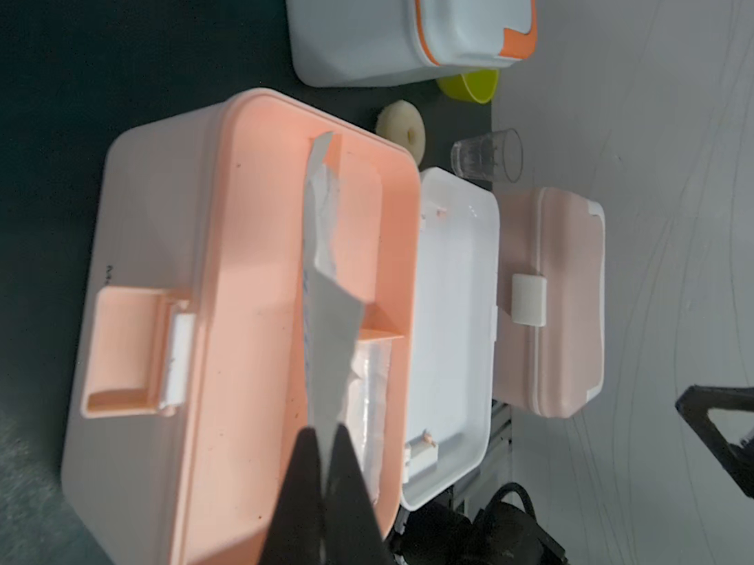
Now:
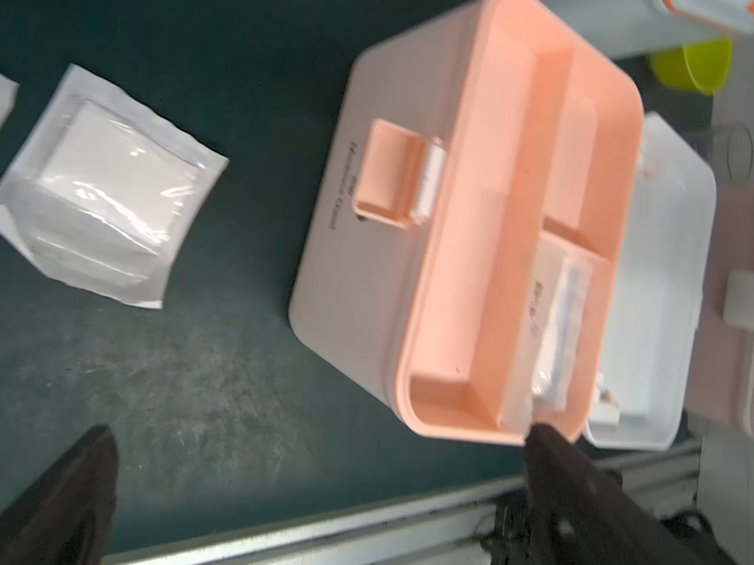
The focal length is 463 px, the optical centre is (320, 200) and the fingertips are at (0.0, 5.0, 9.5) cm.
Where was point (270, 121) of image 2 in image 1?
out of view
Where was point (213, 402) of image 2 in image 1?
out of view
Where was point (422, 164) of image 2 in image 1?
[169, 337]
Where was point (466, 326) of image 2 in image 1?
[262, 463]
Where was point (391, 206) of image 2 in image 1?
[142, 385]
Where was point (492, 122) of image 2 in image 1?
[257, 240]
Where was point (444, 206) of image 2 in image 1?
[200, 380]
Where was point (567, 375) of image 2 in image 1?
[378, 460]
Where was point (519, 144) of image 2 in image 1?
[298, 243]
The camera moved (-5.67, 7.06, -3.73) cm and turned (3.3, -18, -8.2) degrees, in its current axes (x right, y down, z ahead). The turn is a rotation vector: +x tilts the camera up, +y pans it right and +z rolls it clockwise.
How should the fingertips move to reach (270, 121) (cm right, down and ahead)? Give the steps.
Same point in image 1: out of view, so can't triangulate
Depth by eye ~ 31.2 cm
Right of the camera ~ -3.4 cm
Down from the camera ~ -5.0 cm
Offset = (right, down, depth) - fingertips = (-3.4, -5.0, 31.2) - (0.0, 5.0, 9.5) = (-3.4, -10.0, 21.7) cm
Would closing now pinch that exact spot? no
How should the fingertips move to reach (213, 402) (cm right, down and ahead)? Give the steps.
Same point in image 1: out of view, so can't triangulate
Depth by eye ~ 29.7 cm
Right of the camera ~ -6.8 cm
Down from the camera ~ 12.2 cm
Offset = (right, down, depth) - fingertips = (-6.8, 12.2, 29.7) - (0.0, 5.0, 9.5) = (-6.8, 7.2, 20.2) cm
Would closing now pinch that exact spot? no
